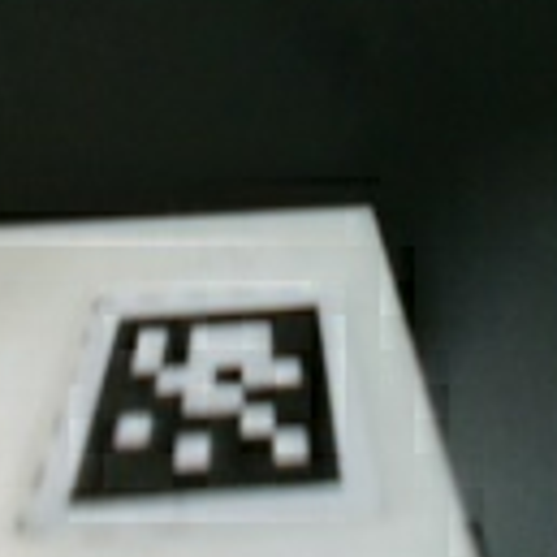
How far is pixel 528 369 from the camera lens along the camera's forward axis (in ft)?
0.313

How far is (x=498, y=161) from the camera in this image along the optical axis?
0.089 meters

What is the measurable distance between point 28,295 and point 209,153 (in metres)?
0.025

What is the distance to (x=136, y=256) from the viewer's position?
0.079 metres

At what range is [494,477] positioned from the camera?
0.324ft

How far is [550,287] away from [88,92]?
0.063 m

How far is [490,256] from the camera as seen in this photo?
0.301ft

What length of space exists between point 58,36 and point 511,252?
0.201 ft

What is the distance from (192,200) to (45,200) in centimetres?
1.9

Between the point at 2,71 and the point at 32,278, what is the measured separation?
19 mm

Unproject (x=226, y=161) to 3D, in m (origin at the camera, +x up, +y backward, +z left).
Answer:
(0.009, -0.089, 0.007)

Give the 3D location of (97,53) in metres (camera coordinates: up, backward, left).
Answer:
(0.016, -0.086, 0.023)

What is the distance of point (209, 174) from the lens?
0.089 m

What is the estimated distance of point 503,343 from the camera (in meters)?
0.094

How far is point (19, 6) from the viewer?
0.277 feet

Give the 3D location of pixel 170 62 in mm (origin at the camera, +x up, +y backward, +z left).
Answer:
(15, -86, 14)

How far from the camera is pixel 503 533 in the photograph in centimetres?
10.0

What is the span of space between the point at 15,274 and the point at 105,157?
15 millimetres
